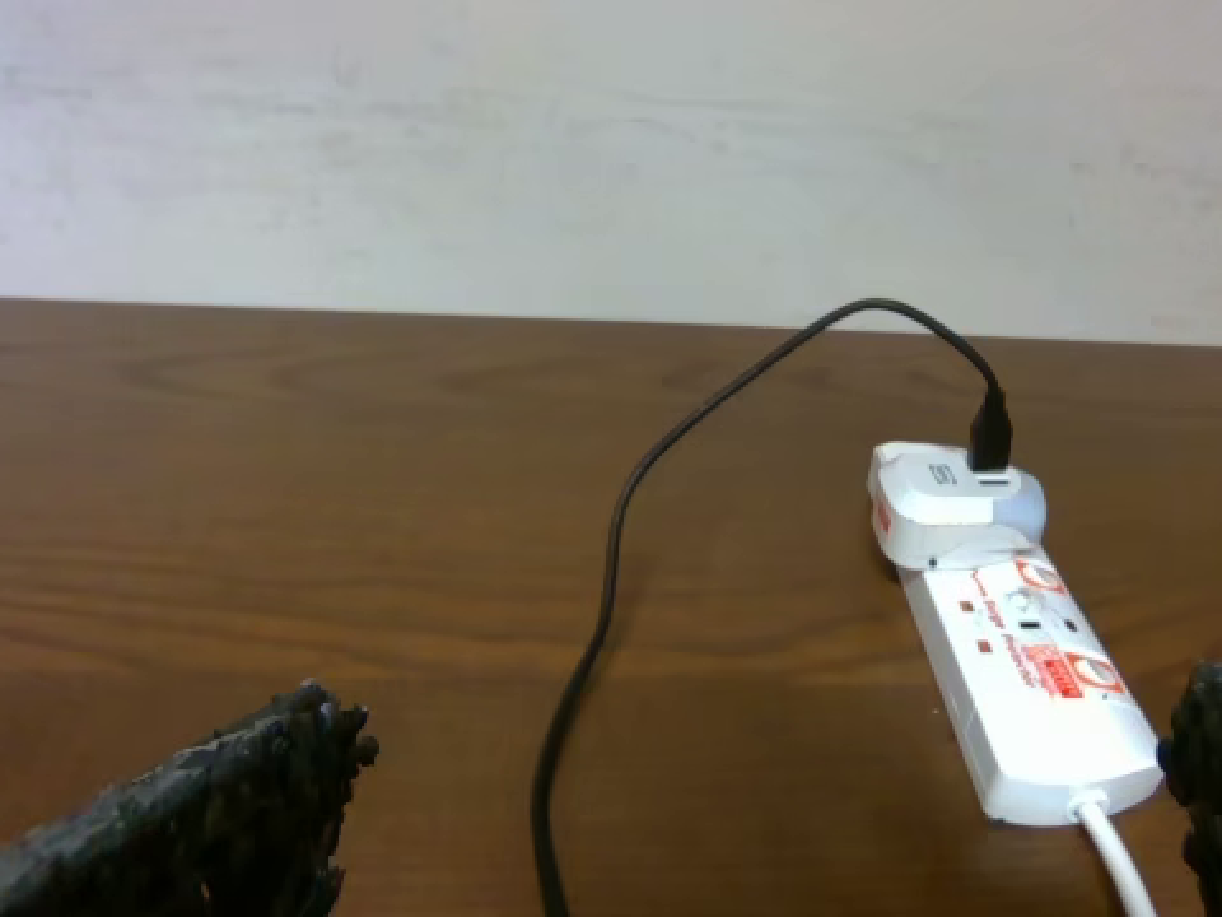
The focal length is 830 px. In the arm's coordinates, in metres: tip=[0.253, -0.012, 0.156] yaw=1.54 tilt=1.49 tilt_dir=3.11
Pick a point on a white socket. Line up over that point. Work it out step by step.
White socket: at (1024, 668)
Spot straight below the gripper: below the image
Error right in the image ≈ 0.111 m
Error up in the image ≈ 0.157 m
Image right, in the arm's axes = (cos(yaw), sin(yaw)) = (cos(1.54), sin(1.54)) = (0.031, 1.000)
Image up, in the arm's axes = (-sin(yaw), cos(yaw)) = (-1.000, 0.031)
Move = error right * image right + error up * image up = 0.111 * (0.031, 1.000) + 0.157 * (-1.000, 0.031) = (-0.154, 0.116) m
Goal = tip + move = (0.253, -0.012) + (-0.154, 0.116) = (0.099, 0.104) m
Distance to move = sqrt((-0.154)^2 + 0.116^2) = 0.193 m
Lined up before the move (within 0.02 m)? 0.193 >= 0.02, so no
